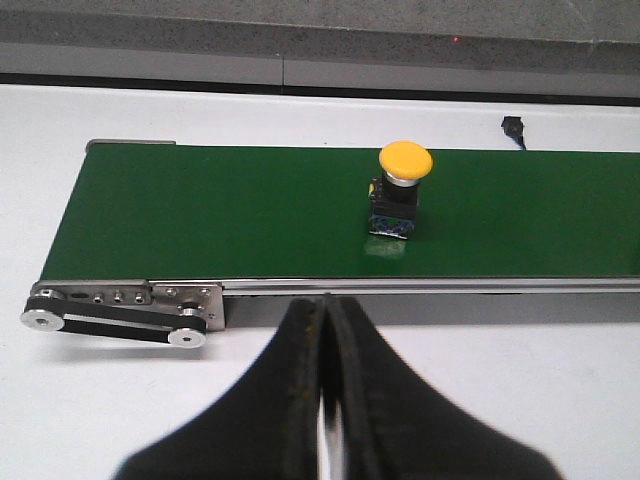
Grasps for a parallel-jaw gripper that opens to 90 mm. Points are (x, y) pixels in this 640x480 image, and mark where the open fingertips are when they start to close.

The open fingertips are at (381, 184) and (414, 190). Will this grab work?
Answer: No

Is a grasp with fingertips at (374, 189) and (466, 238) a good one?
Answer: No

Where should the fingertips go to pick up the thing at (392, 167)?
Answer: [[361, 183], [435, 190]]

